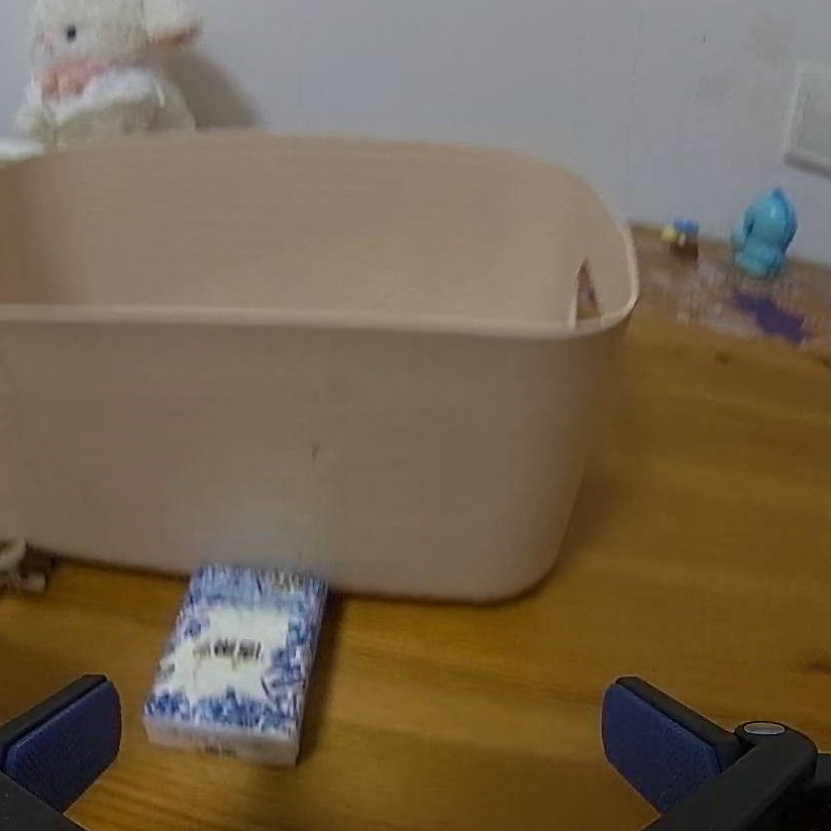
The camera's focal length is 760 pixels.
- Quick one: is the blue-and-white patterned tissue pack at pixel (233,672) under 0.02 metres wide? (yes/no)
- no
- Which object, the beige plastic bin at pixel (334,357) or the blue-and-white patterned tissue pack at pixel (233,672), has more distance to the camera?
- That would be the blue-and-white patterned tissue pack.
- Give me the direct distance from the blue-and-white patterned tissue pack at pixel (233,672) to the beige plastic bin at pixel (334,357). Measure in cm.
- I get 9.6 centimetres.
